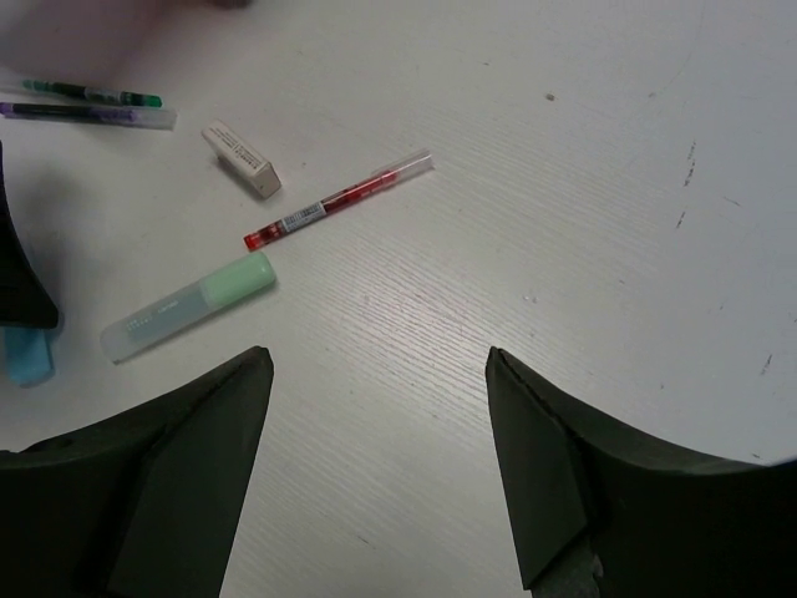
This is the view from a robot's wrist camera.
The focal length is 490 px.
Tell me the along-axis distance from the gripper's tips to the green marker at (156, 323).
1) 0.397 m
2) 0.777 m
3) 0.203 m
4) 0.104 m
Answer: 4
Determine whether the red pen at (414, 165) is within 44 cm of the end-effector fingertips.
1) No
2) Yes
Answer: 2
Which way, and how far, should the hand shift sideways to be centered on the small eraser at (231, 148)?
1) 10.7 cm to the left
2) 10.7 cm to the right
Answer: 1
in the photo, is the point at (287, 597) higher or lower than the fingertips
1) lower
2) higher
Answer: 1
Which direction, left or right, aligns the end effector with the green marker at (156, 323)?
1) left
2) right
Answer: 1
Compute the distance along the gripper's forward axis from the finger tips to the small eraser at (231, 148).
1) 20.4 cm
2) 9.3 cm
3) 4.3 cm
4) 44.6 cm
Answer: 1
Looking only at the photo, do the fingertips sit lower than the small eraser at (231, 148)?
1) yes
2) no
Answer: 1
